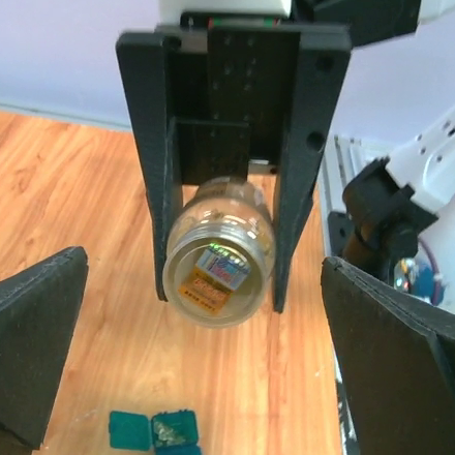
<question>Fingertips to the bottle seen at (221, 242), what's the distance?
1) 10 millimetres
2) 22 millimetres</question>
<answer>1)</answer>
